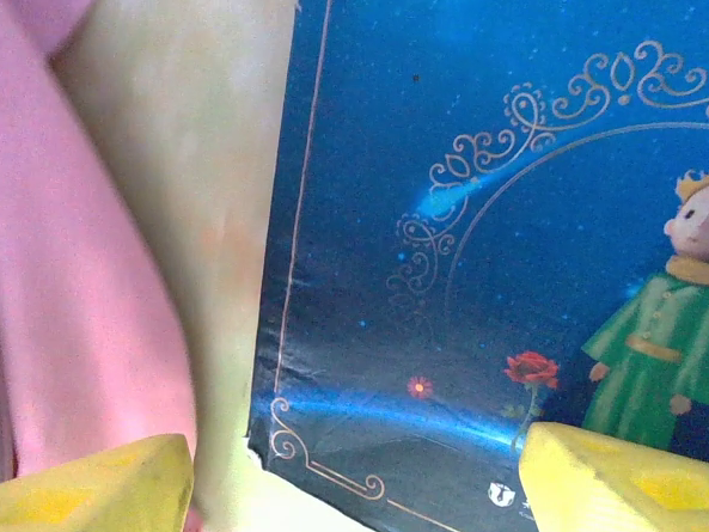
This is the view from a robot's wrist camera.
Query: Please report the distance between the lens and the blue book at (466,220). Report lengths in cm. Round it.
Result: 9
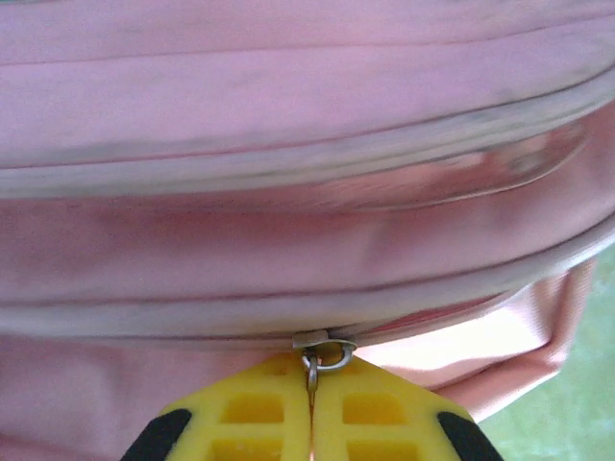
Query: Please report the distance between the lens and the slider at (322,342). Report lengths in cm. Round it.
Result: 8
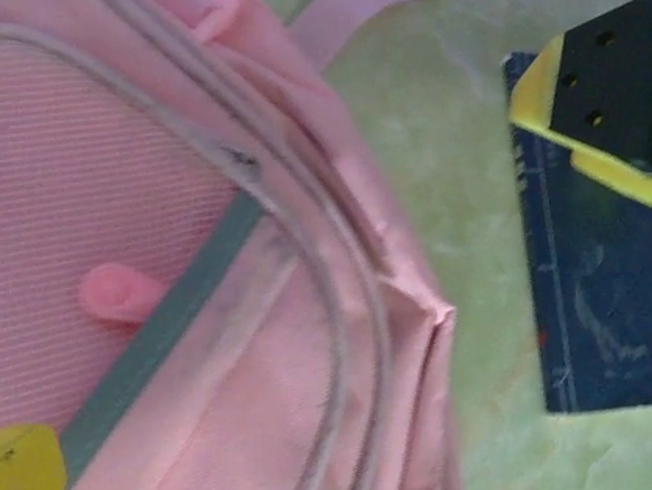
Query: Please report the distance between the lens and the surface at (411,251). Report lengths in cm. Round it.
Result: 21
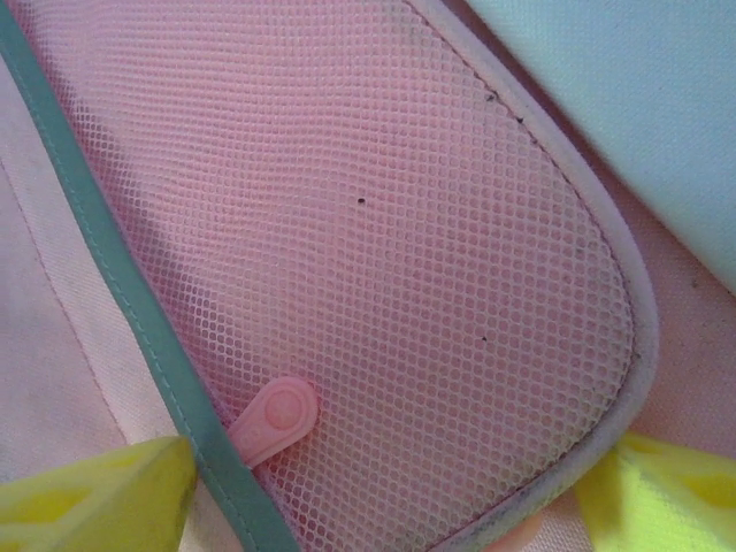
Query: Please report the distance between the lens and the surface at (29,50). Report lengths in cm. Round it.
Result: 12
